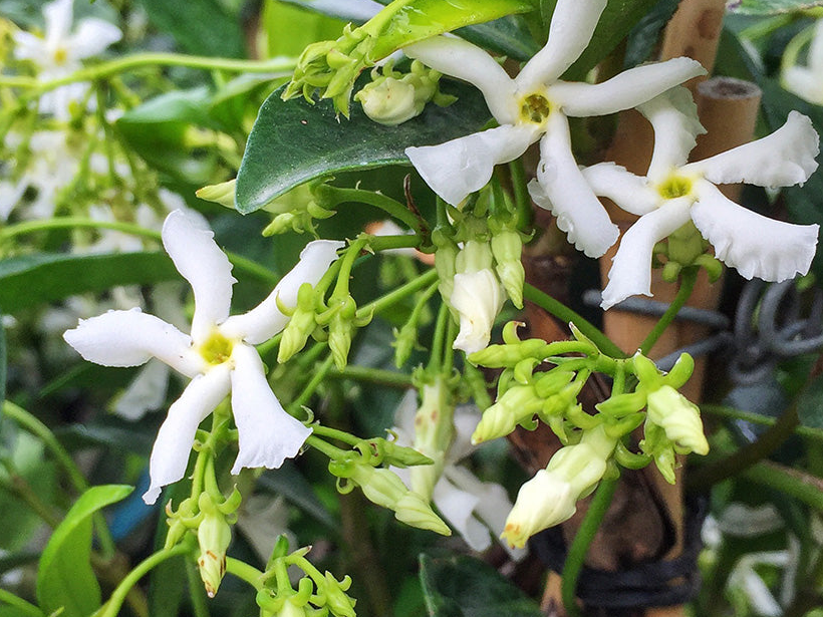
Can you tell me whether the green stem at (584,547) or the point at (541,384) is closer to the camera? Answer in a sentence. Looking at the green stem at (584,547) and the point at (541,384), the camera sits closer to the point at (541,384).
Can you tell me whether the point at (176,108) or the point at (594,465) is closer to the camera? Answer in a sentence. Looking at the point at (176,108) and the point at (594,465), the camera sits closer to the point at (594,465).
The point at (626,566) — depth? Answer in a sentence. The camera sees the point at (626,566) at a depth of 18.8cm.
